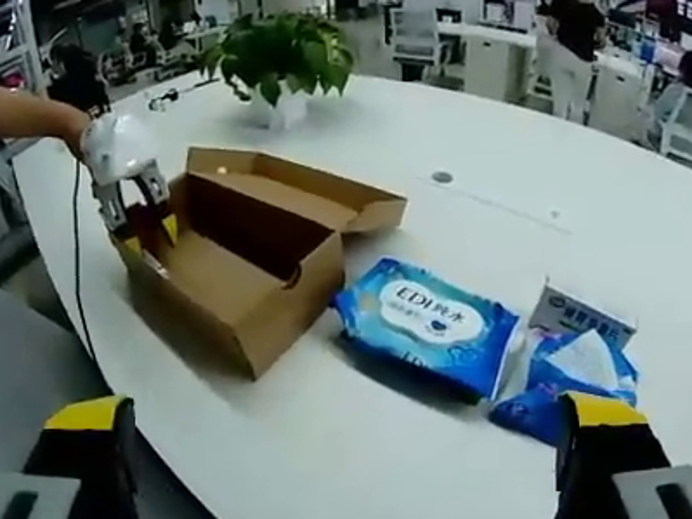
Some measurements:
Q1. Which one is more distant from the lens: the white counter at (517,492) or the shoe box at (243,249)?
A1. the shoe box

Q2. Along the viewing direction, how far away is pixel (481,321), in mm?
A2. about 340 mm

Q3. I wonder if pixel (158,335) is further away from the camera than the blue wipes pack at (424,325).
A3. yes

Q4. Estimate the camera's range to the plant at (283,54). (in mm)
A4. about 705 mm

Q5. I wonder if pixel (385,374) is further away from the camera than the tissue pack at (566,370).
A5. yes

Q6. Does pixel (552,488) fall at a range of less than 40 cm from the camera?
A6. yes

